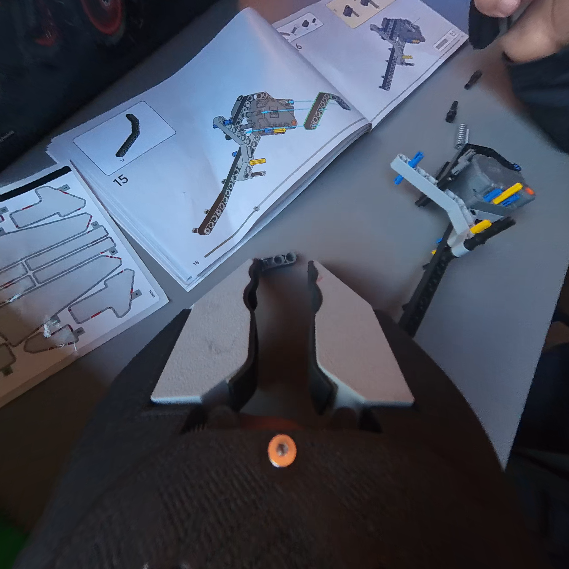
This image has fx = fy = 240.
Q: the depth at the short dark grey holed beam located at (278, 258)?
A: 156 mm
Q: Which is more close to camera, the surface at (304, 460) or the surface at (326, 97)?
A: the surface at (304, 460)
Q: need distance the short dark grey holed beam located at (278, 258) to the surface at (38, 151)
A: 162 mm
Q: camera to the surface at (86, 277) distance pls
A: 135 mm
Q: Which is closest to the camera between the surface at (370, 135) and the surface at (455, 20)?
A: the surface at (370, 135)
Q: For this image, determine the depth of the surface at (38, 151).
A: 147 mm
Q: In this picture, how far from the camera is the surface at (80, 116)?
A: 158 mm
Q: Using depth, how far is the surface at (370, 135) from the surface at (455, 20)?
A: 218 mm
